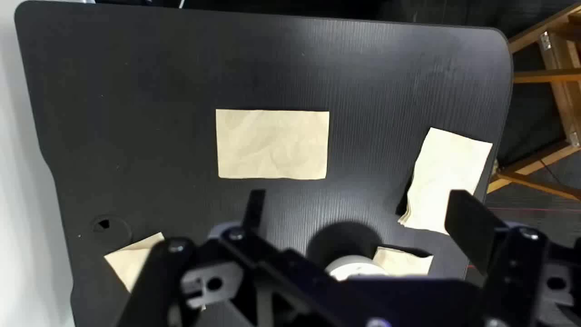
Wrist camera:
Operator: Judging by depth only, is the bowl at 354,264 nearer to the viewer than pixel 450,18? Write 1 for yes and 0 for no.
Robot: 1
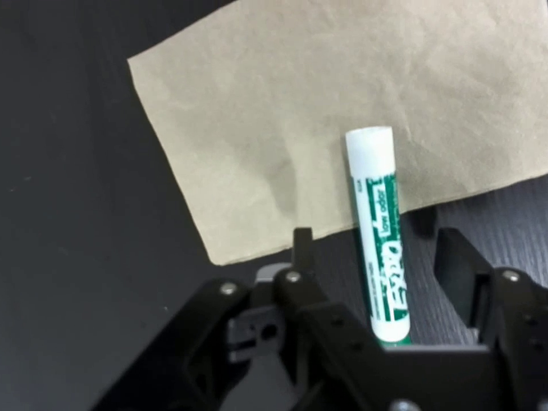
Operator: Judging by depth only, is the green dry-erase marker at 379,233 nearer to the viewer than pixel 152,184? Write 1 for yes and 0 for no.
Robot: 1
